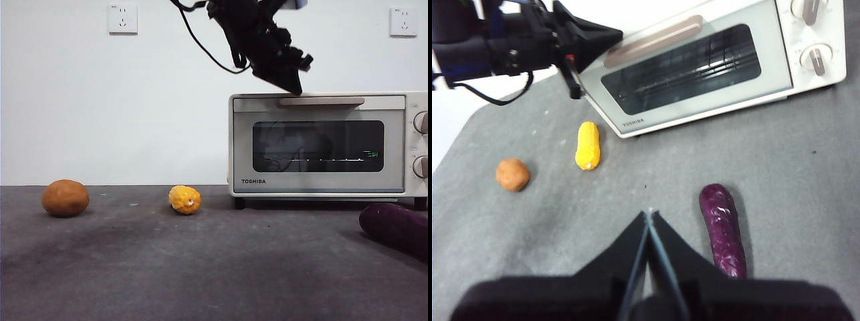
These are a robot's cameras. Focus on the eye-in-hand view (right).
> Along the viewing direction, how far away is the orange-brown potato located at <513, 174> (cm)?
The depth is 61.9 cm.
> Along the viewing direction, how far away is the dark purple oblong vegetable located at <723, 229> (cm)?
The depth is 34.2 cm.
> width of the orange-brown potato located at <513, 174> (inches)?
The orange-brown potato located at <513, 174>: about 2.9 in.
